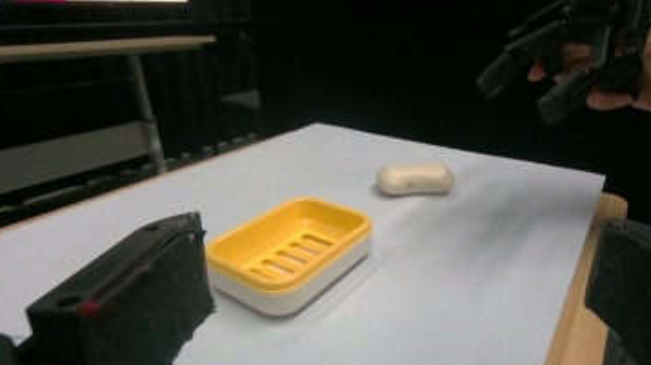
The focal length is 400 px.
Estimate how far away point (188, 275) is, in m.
0.086
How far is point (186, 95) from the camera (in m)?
2.372
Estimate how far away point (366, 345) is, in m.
0.271
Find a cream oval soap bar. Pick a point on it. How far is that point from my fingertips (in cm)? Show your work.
Where the fingertips would meet: pixel (393, 242), depth ≈ 11.4 cm
Cream oval soap bar: pixel (400, 178), depth ≈ 47.4 cm
Forward = object depth - fingertip depth = 47.4 - 11.4 = 36.0 cm
Right of the fingertips ≈ 3.9 cm
Down from the fingertips ≈ -5.3 cm
Distance = √(forward² + right² + down²) = √(36.0² + 3.9² + (-5.3)²) = 36.6 cm
